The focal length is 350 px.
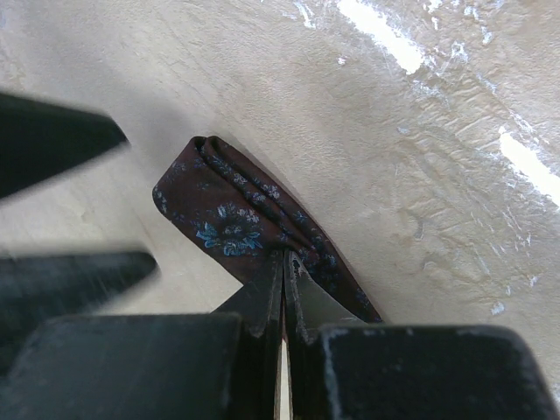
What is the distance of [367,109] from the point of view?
0.435ft

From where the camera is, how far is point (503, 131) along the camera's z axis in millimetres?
116

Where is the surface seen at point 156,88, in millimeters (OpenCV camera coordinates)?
(-65, -63, 170)

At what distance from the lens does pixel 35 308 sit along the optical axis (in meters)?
0.075

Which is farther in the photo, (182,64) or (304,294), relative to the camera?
(182,64)

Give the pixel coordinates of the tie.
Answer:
(232,220)

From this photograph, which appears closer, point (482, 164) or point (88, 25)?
point (482, 164)

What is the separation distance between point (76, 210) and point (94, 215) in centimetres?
1.7

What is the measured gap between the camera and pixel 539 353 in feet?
0.416

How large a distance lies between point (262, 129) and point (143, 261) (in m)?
0.086

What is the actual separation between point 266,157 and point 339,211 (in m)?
0.041

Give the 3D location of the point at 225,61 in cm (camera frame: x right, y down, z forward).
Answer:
(-2.7, -6.8, 15.2)

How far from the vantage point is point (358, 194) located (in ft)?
0.464

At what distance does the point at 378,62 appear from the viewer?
0.127m

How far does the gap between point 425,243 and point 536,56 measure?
72 millimetres

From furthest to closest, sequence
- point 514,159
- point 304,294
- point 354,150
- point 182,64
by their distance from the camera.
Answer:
1. point 182,64
2. point 354,150
3. point 514,159
4. point 304,294

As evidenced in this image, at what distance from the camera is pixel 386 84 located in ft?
0.420

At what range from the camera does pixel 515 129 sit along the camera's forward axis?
11.5 centimetres
